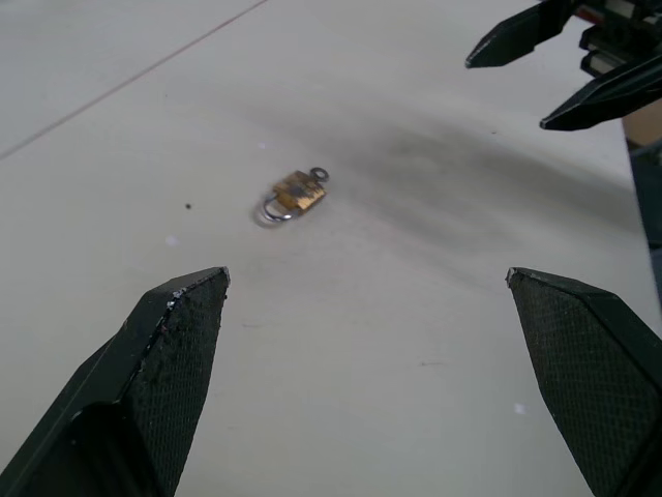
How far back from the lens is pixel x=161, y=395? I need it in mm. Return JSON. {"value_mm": 65}
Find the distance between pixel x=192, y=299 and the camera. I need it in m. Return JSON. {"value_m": 0.080}
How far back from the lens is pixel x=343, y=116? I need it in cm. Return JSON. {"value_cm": 28.8}
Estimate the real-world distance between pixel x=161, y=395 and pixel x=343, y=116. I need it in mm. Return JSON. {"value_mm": 255}
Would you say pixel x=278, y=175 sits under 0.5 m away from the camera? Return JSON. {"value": true}
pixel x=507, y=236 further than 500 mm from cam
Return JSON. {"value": false}
